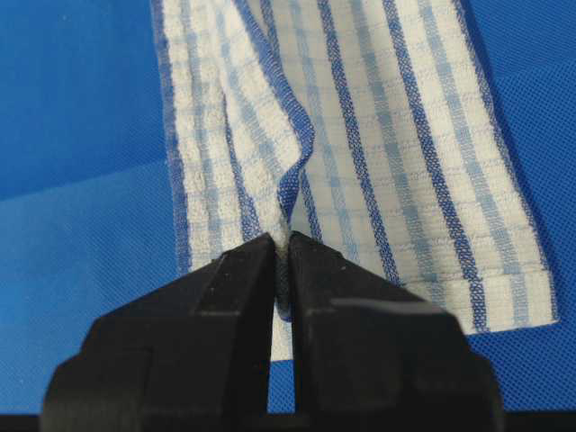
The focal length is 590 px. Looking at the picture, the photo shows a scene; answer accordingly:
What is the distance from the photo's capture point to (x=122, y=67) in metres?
0.261

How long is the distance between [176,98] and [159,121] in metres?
0.012

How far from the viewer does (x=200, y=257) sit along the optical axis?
222 mm

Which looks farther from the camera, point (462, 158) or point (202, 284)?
point (462, 158)

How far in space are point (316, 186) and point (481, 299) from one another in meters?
0.069

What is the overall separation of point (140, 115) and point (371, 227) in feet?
0.365

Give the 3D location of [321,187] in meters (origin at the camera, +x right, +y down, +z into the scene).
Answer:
(0.014, -0.014, 0.214)

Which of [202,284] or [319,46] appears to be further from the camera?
[319,46]

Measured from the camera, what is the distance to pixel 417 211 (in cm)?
21.1

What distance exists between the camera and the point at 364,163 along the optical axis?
8.65 inches

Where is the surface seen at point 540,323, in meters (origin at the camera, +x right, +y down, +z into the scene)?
(0.083, 0.032, 0.190)

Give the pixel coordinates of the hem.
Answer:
(292,175)

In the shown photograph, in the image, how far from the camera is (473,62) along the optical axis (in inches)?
8.67

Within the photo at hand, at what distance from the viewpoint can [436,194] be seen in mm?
210

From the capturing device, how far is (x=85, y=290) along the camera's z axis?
23.3 cm

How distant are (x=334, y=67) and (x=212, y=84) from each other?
0.050m

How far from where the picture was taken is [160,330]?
8.0cm
